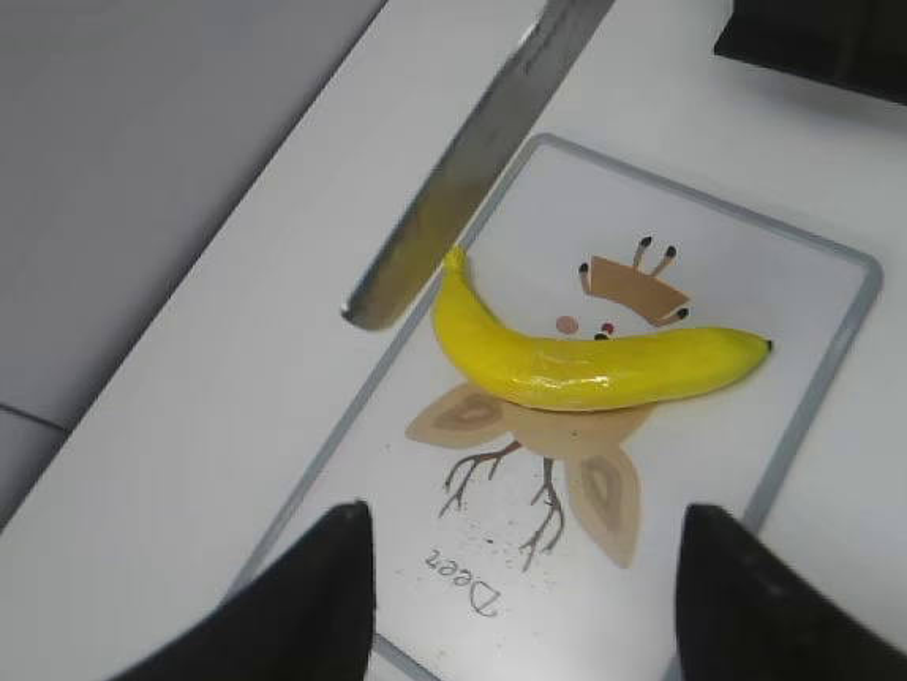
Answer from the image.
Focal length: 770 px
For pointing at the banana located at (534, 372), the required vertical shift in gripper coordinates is down.
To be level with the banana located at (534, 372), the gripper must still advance 0.269 metres.
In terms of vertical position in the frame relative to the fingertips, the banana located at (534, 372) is further up.
